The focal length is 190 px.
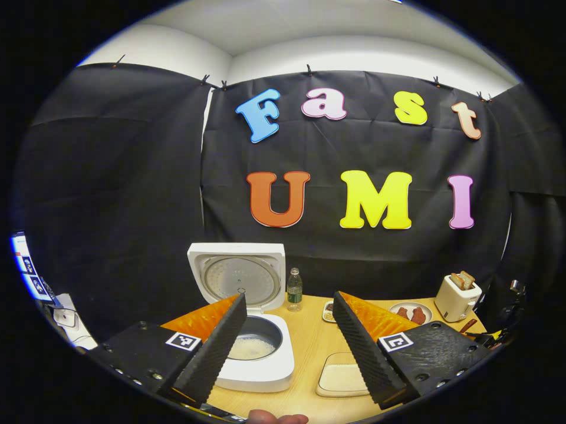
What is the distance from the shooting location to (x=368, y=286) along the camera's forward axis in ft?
2.56

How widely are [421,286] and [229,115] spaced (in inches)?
57.13

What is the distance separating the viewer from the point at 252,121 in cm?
87.3

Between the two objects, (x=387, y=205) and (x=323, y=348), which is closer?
(x=323, y=348)

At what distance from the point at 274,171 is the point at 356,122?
47.4 centimetres

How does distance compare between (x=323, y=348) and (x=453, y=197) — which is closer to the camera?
(x=323, y=348)

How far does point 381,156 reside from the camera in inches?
28.90

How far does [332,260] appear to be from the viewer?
82.6cm

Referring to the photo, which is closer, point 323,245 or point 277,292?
point 277,292

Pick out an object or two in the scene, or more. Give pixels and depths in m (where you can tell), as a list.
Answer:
- bottle [294,288]: 0.634 m
- cooker [254,347]: 0.392 m
- table [310,335]: 0.488 m
- toaster [456,297]

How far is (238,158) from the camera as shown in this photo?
920 mm

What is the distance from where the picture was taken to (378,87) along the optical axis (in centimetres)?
64.6

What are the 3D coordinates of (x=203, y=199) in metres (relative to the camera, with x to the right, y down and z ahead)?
(-0.429, -0.075, 0.954)

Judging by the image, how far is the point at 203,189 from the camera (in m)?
0.94

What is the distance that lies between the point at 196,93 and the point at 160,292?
3.978 feet

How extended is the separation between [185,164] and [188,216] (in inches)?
11.92

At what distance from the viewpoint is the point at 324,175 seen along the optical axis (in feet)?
2.70

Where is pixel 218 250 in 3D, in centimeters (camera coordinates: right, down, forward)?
(-14.0, 9.3, 38.1)
